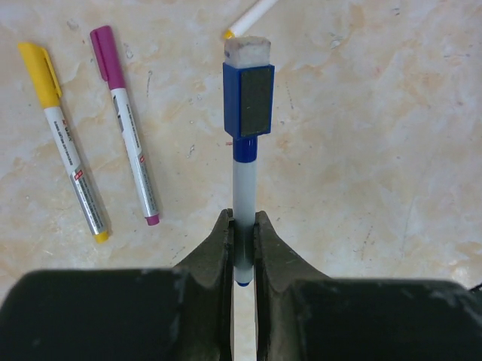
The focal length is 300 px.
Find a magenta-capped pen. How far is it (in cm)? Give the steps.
Pixel: (101, 37)
Endpoints: (99, 28), (153, 224)
Size in pixels = √((153 − 99)² + (224 − 28)²) = 203 px
Physical size ≈ 13.8 cm
Depth = focal length × physical size ÷ size in pixels = 300 × 13.8 ÷ 203 = 20.4 cm
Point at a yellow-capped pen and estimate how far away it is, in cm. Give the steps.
Pixel: (35, 56)
Endpoints: (30, 43), (106, 239)
Size in pixels = √((106 − 30)² + (239 − 43)²) = 210 px
Physical size ≈ 13.9 cm
Depth = focal length × physical size ÷ size in pixels = 300 × 13.9 ÷ 210 = 19.9 cm
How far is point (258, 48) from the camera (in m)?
0.08
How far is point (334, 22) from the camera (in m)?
0.23
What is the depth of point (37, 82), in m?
0.19
